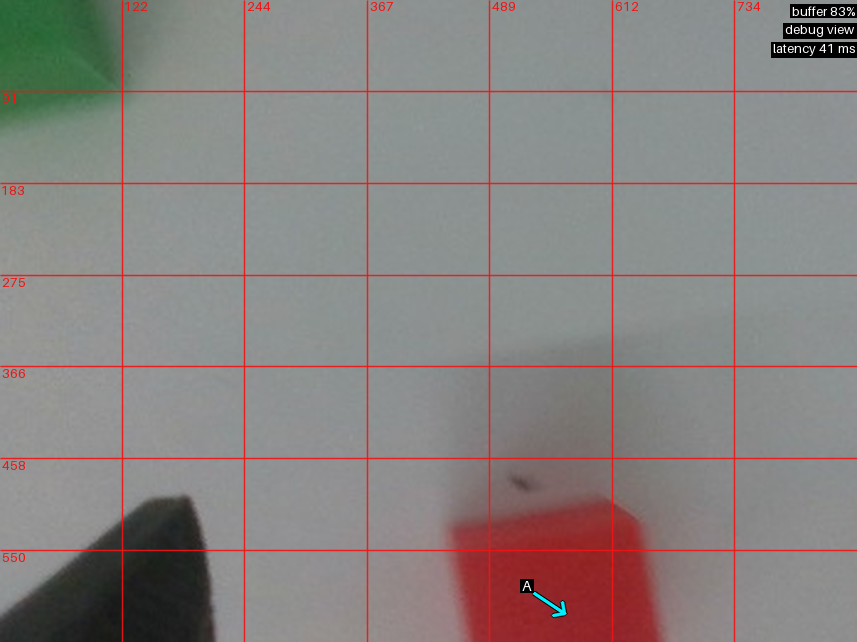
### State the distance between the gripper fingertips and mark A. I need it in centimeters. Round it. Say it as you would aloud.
fifteen centimetres

